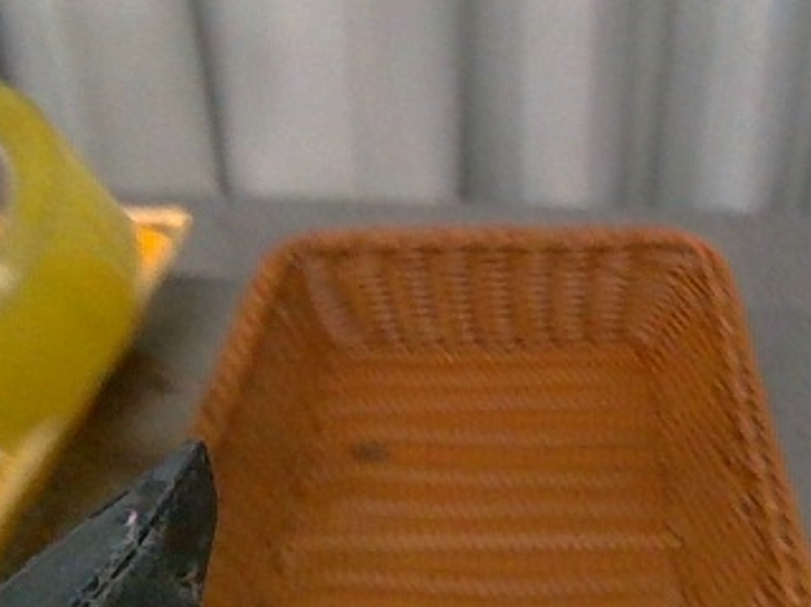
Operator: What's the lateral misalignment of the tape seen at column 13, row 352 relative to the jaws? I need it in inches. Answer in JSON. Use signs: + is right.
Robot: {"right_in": -6}
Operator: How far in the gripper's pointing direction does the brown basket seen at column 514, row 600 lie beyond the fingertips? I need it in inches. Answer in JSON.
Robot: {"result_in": 8}
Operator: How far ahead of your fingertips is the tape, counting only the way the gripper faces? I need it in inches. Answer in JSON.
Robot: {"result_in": 6}
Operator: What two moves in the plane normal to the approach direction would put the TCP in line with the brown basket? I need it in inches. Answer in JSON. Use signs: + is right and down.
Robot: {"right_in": -1, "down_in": 10}
